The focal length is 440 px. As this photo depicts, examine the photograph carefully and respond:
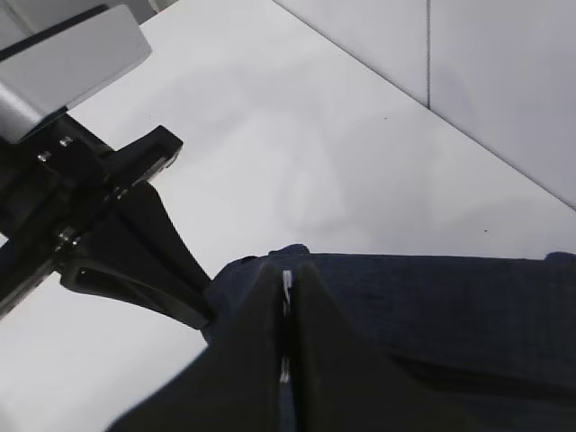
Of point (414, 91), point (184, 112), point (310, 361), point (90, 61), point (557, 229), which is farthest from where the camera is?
point (184, 112)

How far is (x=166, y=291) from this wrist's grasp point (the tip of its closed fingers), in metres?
0.090

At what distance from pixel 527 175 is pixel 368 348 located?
385 mm

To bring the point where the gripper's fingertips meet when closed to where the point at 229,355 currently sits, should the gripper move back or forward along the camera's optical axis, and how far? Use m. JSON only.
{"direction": "back", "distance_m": 0.046}

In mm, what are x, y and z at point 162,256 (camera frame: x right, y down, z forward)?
(-57, 26, 199)

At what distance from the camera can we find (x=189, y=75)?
2.056 ft

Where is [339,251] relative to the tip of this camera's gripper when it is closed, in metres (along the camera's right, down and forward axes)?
(0.049, 0.025, 0.299)

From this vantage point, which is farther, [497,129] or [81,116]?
[81,116]

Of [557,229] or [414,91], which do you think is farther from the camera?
[414,91]

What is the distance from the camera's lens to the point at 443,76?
15.94 inches

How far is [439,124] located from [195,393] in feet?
1.492

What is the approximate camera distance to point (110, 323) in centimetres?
43.9

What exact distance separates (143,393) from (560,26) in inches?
16.61

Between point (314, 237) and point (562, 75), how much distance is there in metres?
0.242

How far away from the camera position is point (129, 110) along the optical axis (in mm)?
619

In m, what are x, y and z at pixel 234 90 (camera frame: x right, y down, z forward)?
(-0.073, -0.144, 0.584)

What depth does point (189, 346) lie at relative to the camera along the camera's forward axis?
40.6 cm

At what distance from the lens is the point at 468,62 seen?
36.3cm

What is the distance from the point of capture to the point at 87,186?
0.640ft

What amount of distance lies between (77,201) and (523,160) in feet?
1.182

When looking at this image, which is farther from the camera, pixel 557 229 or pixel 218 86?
pixel 218 86

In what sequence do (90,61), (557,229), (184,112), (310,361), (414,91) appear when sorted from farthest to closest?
1. (184,112)
2. (414,91)
3. (557,229)
4. (90,61)
5. (310,361)

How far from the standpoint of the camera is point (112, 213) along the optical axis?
0.199 m

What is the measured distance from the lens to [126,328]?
43.2cm

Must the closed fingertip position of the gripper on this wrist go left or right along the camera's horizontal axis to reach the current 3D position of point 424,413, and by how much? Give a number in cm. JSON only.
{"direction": "right", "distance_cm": 1.9}

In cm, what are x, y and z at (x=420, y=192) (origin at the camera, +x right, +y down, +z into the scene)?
(12.8, -0.7, 43.4)

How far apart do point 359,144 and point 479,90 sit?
14.0 centimetres
